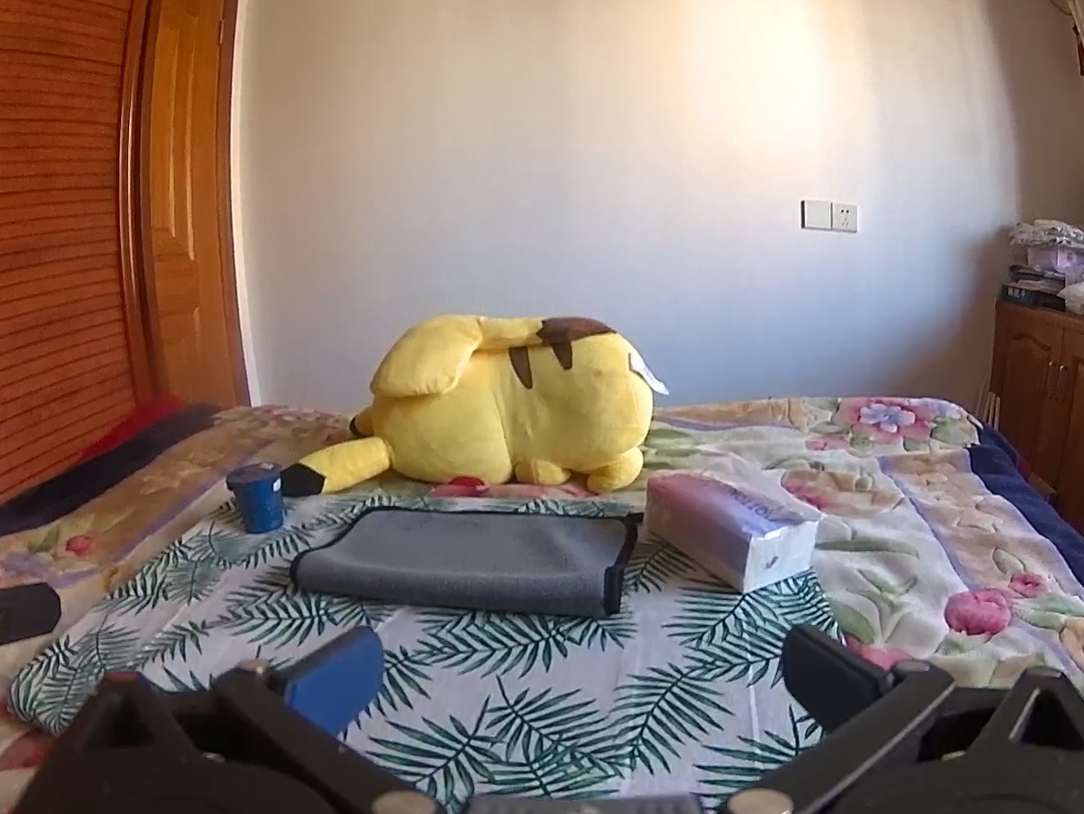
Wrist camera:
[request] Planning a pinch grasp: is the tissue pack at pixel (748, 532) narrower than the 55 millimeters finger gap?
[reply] no
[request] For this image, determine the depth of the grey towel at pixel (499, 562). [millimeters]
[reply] Close to 527 millimeters.
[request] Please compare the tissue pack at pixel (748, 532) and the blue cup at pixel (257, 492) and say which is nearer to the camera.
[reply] The tissue pack is the nearer one.
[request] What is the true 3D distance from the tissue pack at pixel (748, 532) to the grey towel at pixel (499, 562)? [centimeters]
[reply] Around 21.5 centimeters, point to point.
